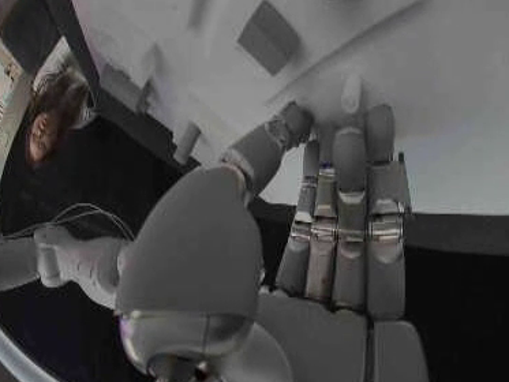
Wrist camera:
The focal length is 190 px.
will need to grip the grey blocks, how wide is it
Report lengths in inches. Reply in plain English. The grey blocks has a width of 0.9 inches.
